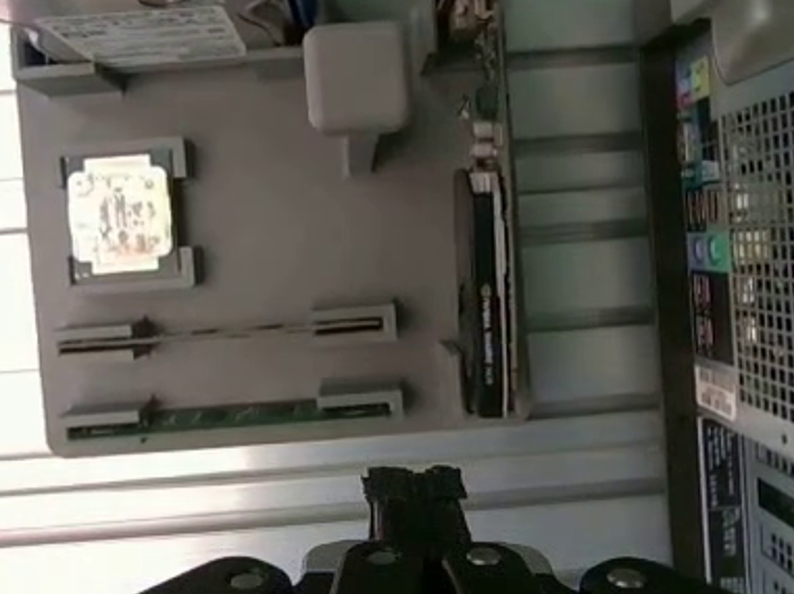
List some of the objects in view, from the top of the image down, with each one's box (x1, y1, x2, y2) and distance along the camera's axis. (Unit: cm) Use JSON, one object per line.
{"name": "gray plastic block", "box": [302, 21, 411, 135], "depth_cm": 22.6}
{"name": "CPU processor chip", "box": [67, 154, 175, 277], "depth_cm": 34.8}

